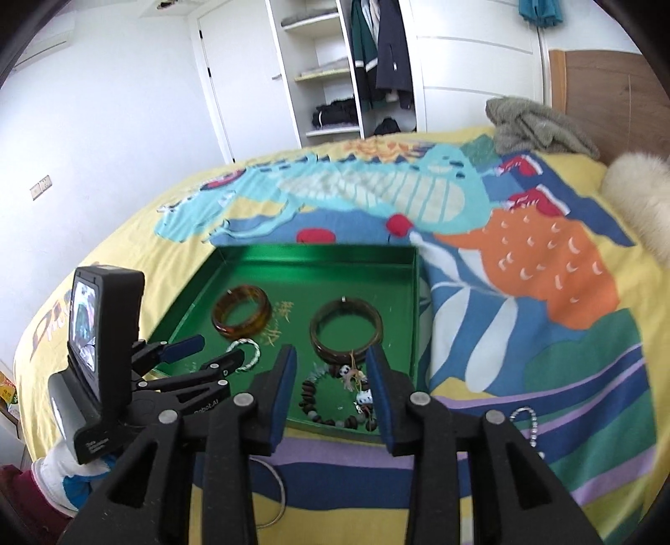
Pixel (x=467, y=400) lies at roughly 18cm from the camera.
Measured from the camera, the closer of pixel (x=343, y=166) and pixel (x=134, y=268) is pixel (x=134, y=268).
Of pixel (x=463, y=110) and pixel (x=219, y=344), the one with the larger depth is pixel (x=463, y=110).
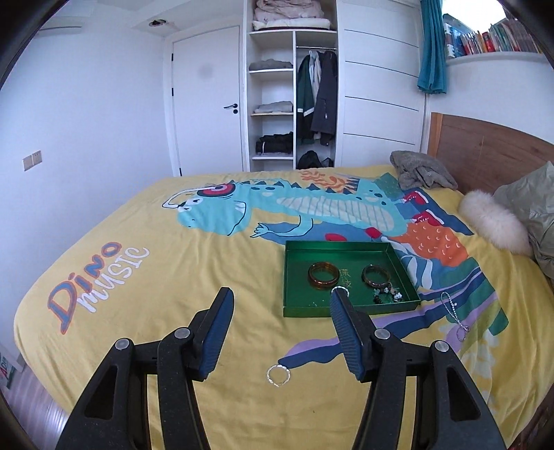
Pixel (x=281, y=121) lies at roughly 190cm from the camera.
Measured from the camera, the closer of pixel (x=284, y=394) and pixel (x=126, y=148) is pixel (x=284, y=394).
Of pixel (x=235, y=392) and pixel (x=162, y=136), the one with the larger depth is pixel (x=162, y=136).
